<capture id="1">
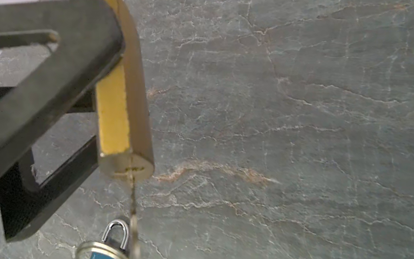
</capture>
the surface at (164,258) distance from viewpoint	317 mm.
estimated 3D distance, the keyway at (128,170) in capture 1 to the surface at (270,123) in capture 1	270 mm.
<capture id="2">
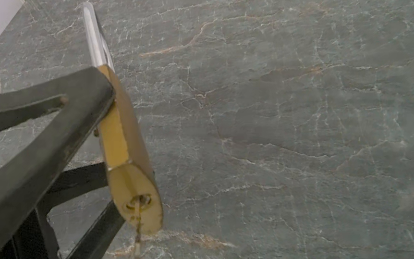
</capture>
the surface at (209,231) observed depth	323 mm.
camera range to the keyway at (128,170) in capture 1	86 mm.
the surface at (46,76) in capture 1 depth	74 mm.
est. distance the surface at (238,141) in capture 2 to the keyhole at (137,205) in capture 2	250 mm.
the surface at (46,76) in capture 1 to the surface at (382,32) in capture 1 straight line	349 mm.
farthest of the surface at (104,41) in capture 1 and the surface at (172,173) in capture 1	The surface at (172,173) in capture 1.
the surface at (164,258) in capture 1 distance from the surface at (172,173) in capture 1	80 mm.
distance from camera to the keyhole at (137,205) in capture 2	122 mm.
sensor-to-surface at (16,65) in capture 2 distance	554 mm.
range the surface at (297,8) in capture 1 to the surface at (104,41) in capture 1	357 mm.
